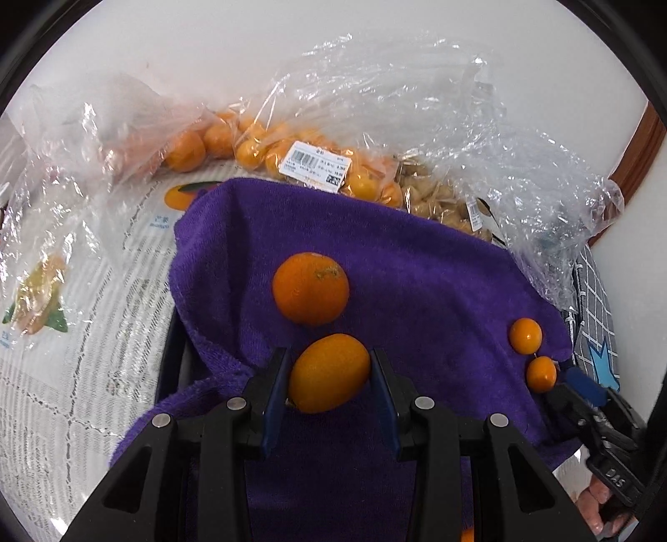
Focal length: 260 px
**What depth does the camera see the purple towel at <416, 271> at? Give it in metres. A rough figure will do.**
Its depth is about 0.20 m.

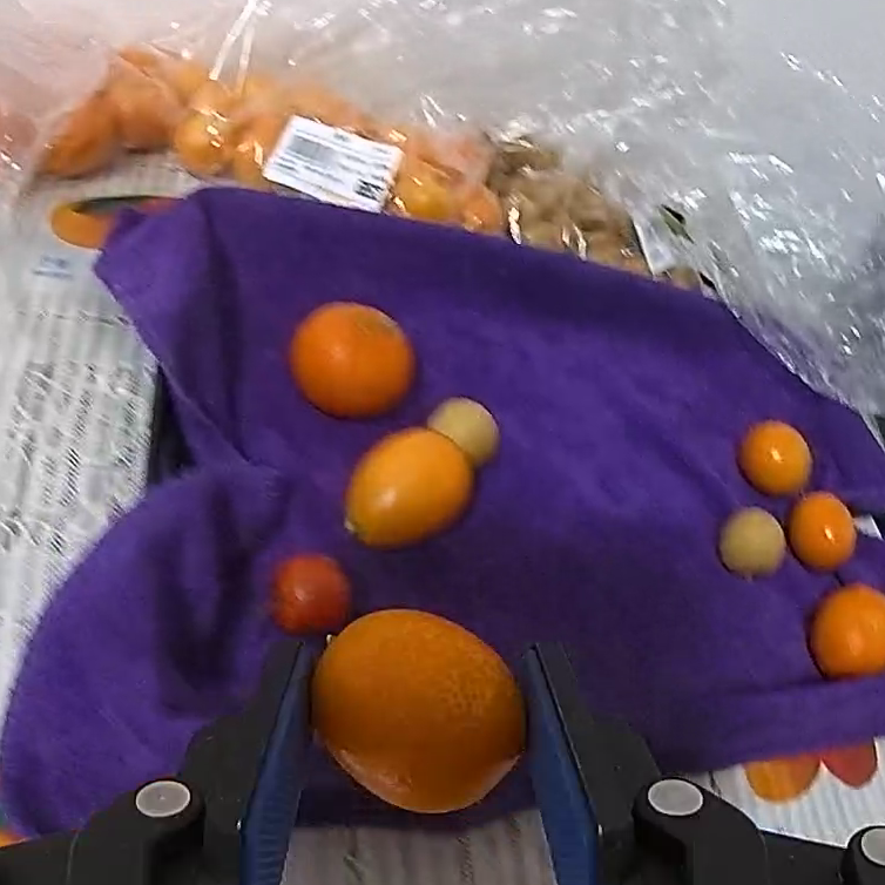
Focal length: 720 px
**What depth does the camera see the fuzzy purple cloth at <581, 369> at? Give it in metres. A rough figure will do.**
Its depth is about 0.31 m.

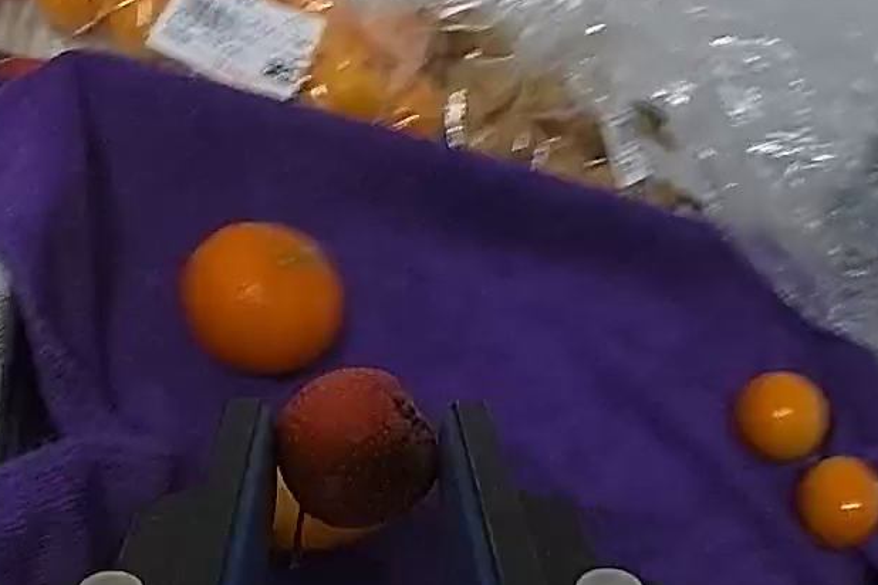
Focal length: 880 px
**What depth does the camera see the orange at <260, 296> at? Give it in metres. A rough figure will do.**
Its depth is about 0.21 m.

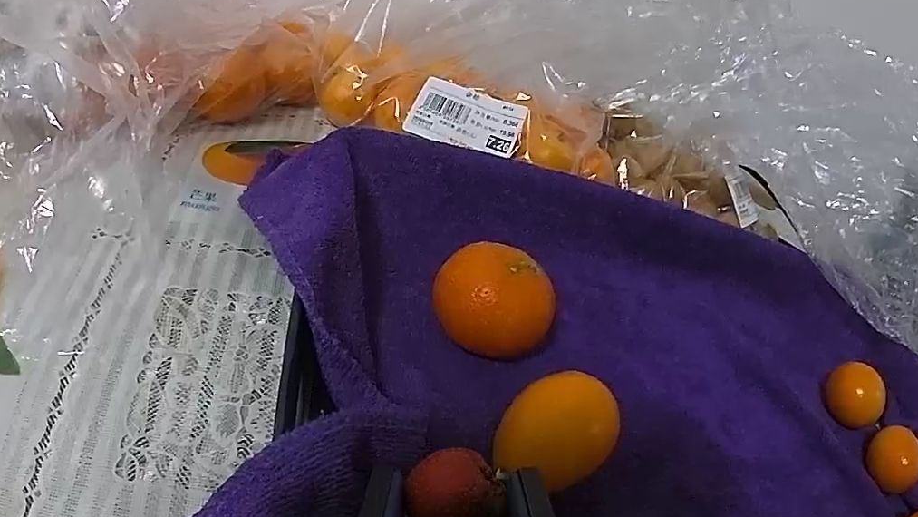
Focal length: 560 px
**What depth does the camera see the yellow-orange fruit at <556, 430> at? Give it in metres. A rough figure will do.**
Its depth is about 0.15 m.

